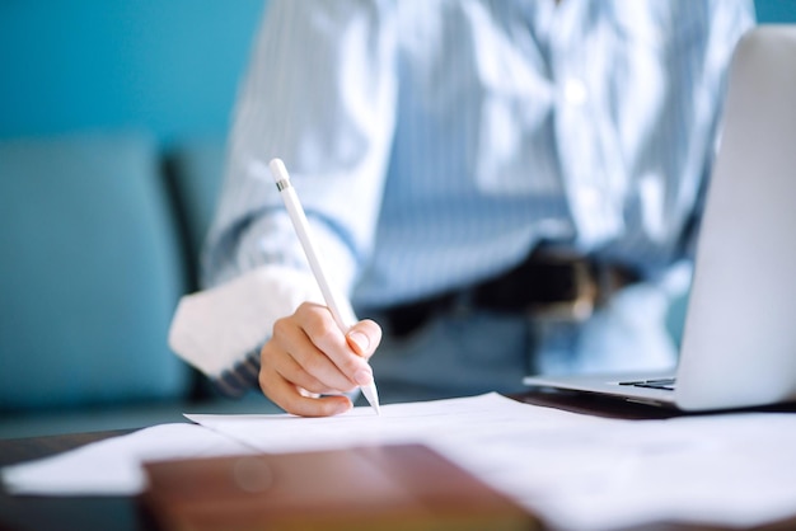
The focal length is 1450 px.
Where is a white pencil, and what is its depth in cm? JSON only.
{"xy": [314, 263], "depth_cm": 86.0}
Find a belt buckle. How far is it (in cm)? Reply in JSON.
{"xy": [574, 290], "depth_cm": 117.4}
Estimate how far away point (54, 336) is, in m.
1.631
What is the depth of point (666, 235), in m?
1.208
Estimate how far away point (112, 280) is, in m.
1.681
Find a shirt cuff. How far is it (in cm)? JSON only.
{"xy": [237, 316], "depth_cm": 97.9}
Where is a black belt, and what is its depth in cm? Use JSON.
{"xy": [524, 291], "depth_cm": 118.3}
